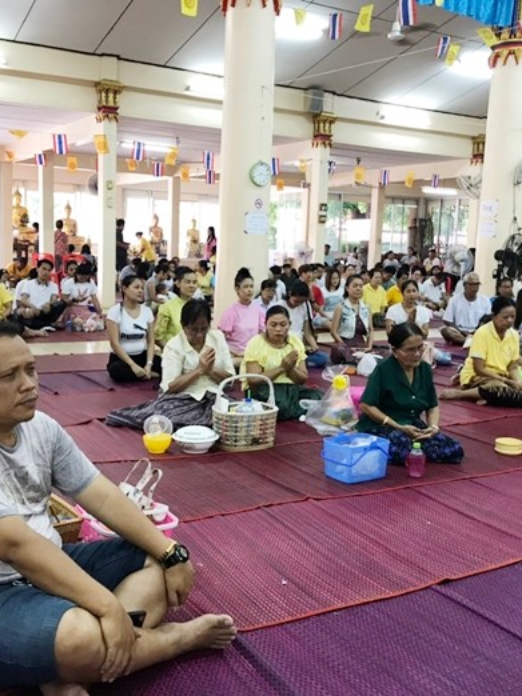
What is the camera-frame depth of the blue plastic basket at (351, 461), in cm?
390.1
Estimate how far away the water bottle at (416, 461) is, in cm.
399.0
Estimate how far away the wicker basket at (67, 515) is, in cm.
262.9
